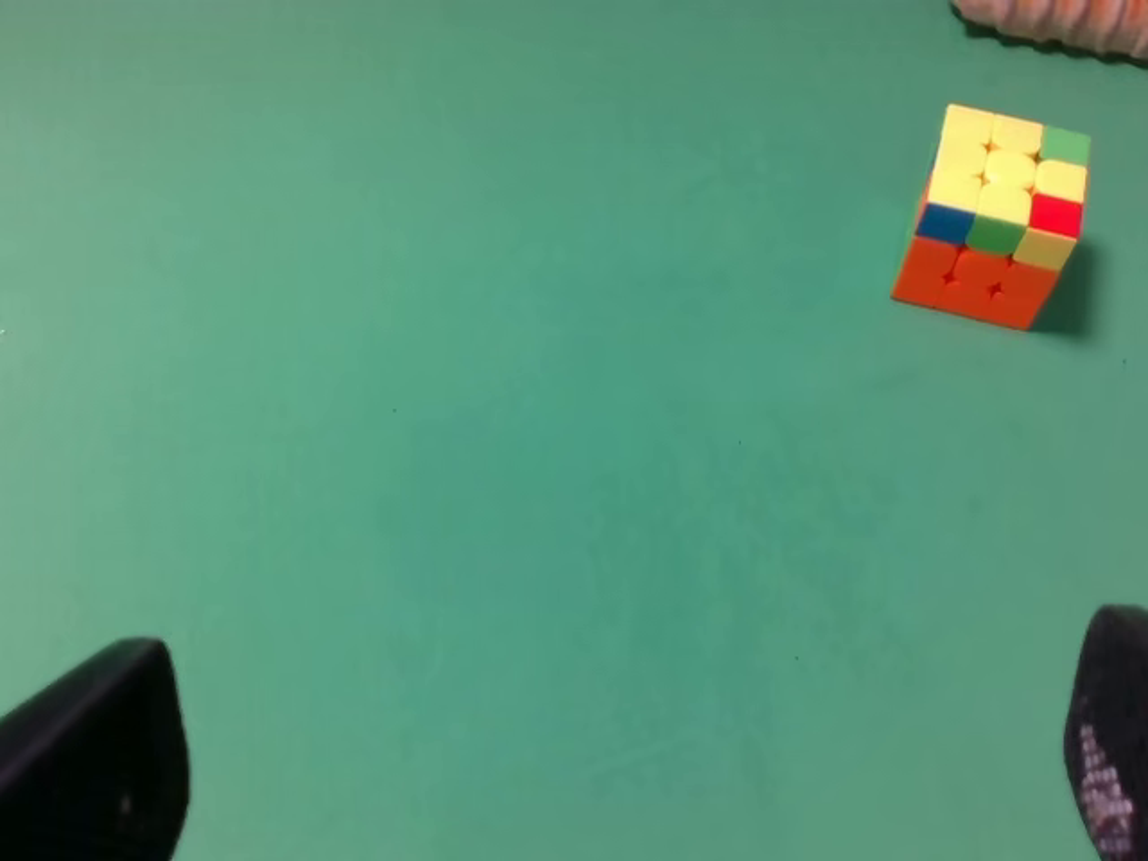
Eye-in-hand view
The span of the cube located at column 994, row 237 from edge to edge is 5.5 cm.
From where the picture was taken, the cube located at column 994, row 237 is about 39.9 cm away.
